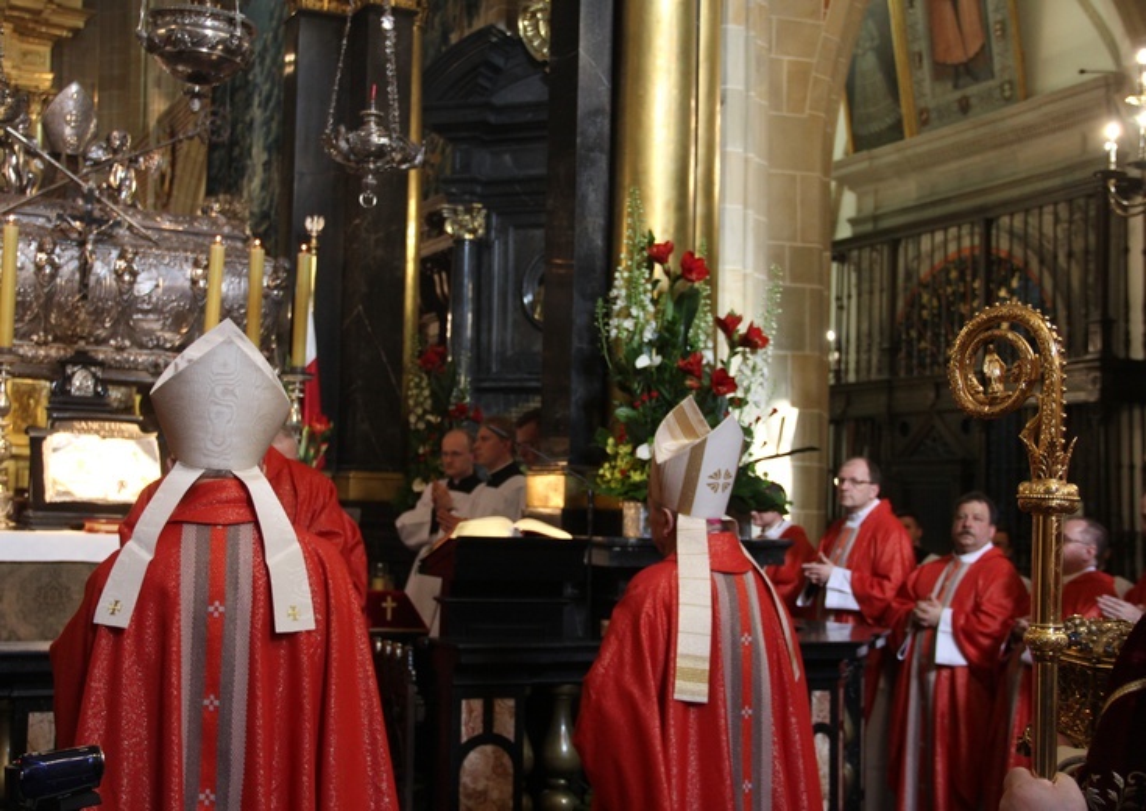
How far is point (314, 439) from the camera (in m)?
8.328
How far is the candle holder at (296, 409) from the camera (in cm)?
658.6
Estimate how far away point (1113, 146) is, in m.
8.320
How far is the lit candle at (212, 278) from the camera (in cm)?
618.0
